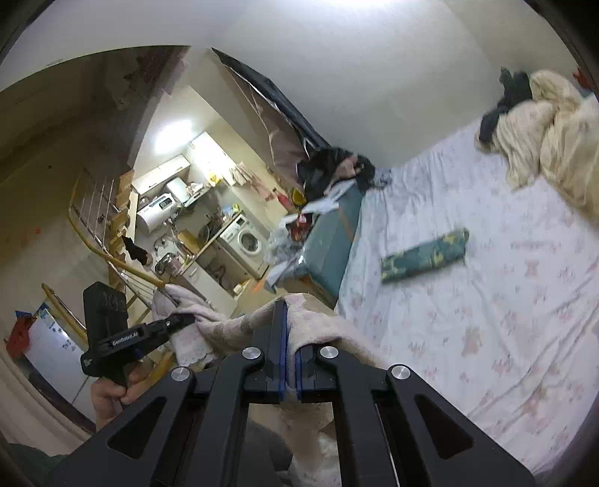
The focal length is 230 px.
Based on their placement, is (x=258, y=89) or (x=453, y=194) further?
(x=258, y=89)

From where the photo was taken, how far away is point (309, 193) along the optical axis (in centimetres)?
131.8

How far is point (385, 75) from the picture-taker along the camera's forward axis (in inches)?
45.54

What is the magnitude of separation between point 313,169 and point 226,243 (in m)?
1.934

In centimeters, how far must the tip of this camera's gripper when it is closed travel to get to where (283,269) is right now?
104.6

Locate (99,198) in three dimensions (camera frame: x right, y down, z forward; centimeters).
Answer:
(-209.1, -55.4, 183.2)

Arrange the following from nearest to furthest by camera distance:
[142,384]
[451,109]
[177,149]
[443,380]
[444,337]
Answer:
[142,384]
[443,380]
[444,337]
[451,109]
[177,149]

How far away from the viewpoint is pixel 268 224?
3.394 meters

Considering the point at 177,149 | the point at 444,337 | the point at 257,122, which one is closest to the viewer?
the point at 444,337

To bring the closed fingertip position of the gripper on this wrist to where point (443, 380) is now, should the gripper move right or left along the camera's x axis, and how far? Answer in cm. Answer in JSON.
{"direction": "right", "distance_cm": 33.8}

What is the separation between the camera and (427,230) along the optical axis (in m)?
0.782

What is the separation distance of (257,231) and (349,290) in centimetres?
260.7

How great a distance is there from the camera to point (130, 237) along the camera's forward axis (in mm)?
2001

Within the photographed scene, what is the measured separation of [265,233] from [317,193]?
2.130 meters

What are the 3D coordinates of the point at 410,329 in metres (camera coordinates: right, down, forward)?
(0.330, 0.221, 0.547)

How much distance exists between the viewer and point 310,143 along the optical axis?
49.31 inches

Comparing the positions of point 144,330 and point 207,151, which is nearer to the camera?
point 144,330

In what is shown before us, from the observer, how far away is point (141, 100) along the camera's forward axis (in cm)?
153.1

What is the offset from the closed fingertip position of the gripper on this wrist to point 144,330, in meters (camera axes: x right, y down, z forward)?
(-0.161, 0.052, 0.077)

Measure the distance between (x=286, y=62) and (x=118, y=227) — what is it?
224.6 cm

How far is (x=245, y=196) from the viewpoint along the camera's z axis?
3281 millimetres

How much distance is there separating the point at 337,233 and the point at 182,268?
2.072 metres

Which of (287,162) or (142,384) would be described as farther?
(287,162)

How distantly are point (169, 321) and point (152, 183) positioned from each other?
3.052 metres

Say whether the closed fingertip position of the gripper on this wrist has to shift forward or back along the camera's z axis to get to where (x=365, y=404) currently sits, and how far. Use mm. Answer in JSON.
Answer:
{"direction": "back", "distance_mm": 73}

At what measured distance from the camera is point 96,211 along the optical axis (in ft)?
5.914

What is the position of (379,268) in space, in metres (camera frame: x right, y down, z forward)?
(0.336, 0.073, 0.825)
